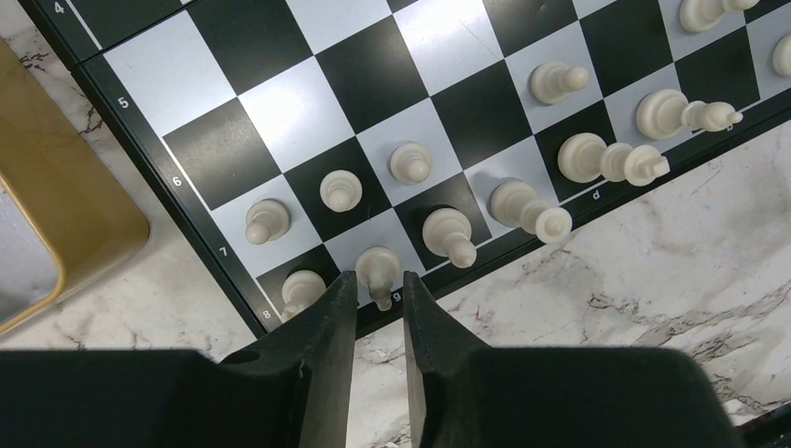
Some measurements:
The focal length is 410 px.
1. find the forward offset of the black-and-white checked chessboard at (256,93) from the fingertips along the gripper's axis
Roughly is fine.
~5cm
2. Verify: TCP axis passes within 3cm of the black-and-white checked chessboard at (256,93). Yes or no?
no
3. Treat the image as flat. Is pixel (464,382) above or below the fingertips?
below
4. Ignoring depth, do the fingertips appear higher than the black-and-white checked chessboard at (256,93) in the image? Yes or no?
no
